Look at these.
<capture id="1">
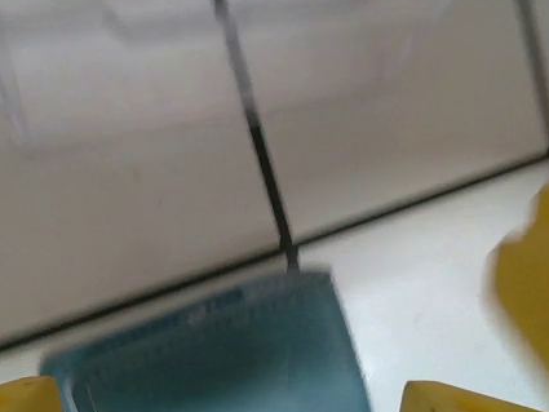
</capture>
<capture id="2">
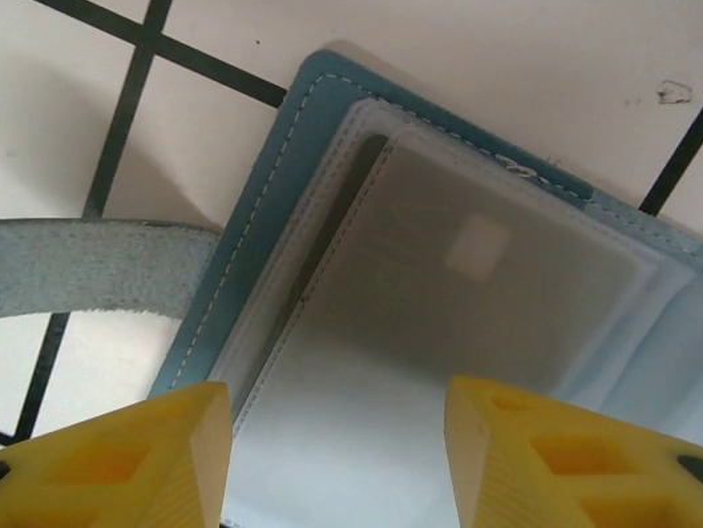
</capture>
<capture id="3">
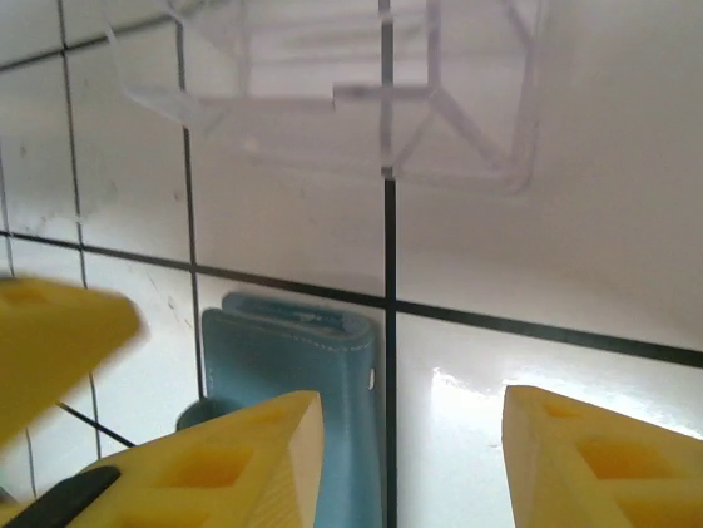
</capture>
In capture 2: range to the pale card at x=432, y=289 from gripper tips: 2.8 cm
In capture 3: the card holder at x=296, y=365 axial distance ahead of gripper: 4.5 cm
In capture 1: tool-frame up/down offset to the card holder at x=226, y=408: Down 2.5 cm
